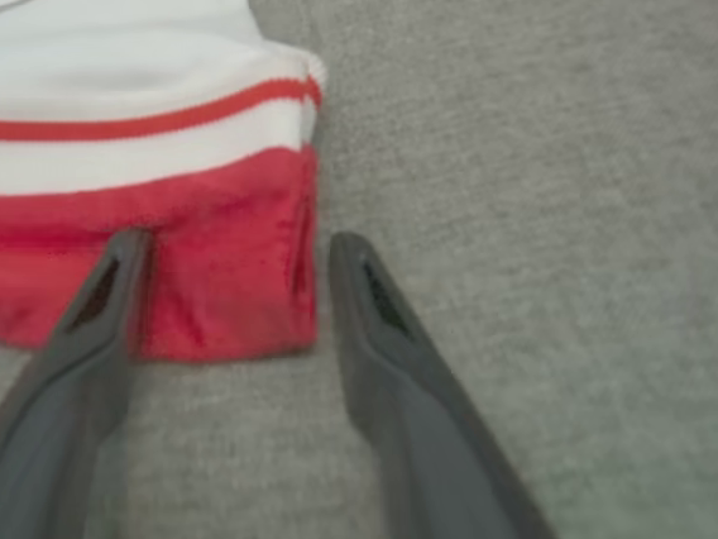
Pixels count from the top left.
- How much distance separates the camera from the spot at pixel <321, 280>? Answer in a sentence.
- Along the camera's viewing axis, the spot at pixel <321, 280> is 3.9in out.
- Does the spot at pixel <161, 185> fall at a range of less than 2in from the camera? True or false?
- False
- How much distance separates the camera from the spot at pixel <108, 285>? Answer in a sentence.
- The scene depth at the spot at pixel <108, 285> is 3.5in.
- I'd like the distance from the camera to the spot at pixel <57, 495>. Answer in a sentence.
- The spot at pixel <57, 495> lies at roughly 2.5in from the camera.
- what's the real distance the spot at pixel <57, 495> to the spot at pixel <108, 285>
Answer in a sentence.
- Measured point to point, the spot at pixel <57, 495> and the spot at pixel <108, 285> are 1.3in apart.
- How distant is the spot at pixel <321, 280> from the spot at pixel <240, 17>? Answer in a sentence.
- The 3D distance between the spot at pixel <240, 17> and the spot at pixel <321, 280> comes to 2.5in.
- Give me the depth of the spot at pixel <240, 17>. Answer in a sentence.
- The camera sees the spot at pixel <240, 17> at a depth of 4.9in.
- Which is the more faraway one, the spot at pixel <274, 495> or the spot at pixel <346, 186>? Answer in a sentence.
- When the spot at pixel <274, 495> and the spot at pixel <346, 186> are compared by camera distance, the farther is the spot at pixel <346, 186>.
